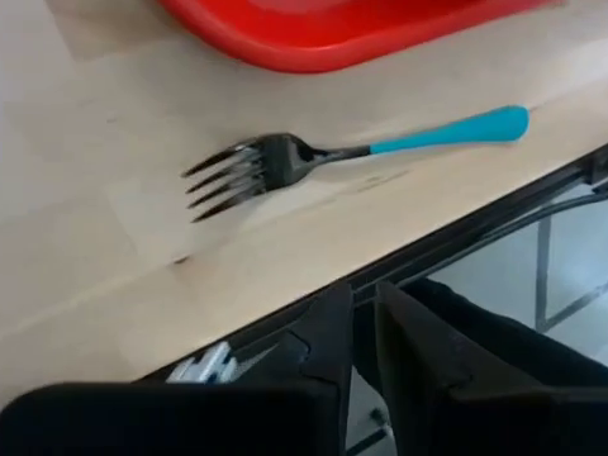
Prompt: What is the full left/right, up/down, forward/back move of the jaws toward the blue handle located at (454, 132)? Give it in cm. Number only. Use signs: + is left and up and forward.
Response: -5.8, 3.0, 13.5

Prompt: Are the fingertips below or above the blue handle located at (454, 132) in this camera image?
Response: below

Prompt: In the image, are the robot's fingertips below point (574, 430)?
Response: no

